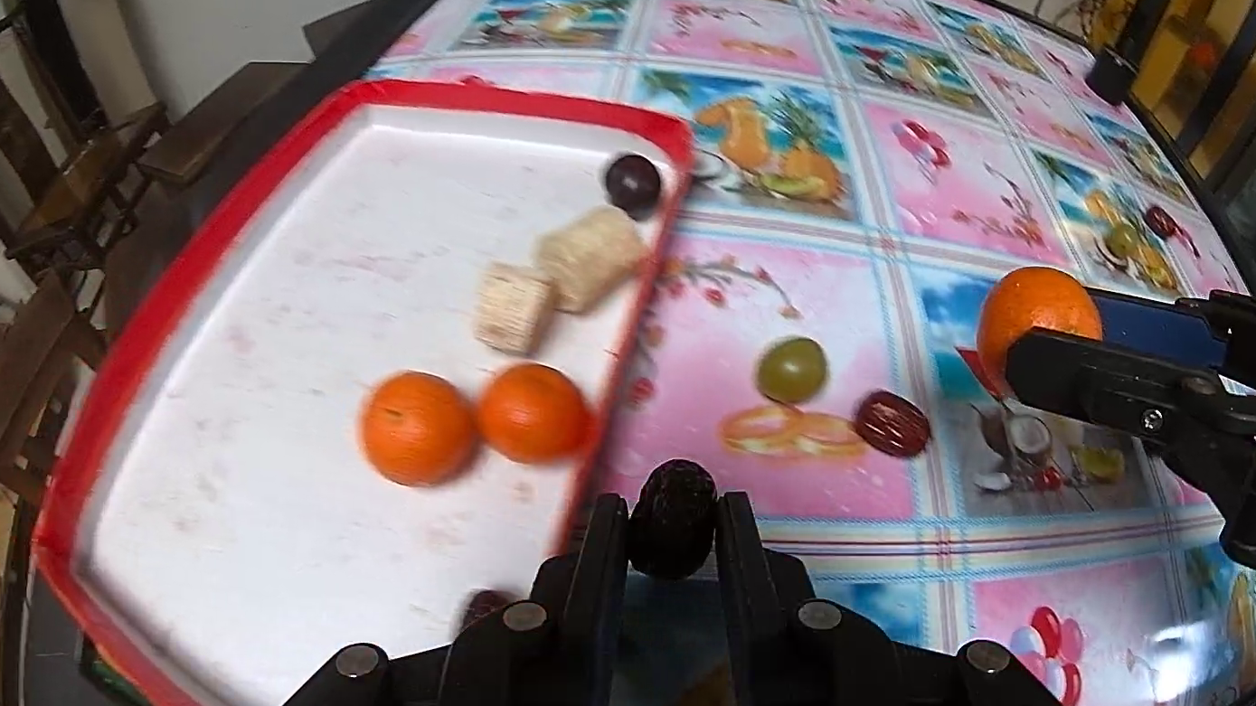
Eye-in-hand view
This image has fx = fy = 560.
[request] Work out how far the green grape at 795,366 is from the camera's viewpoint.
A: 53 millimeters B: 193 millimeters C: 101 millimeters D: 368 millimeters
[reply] B
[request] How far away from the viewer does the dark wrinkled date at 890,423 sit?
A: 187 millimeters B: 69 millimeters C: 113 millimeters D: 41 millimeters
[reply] A
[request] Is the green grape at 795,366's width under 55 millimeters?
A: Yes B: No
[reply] A
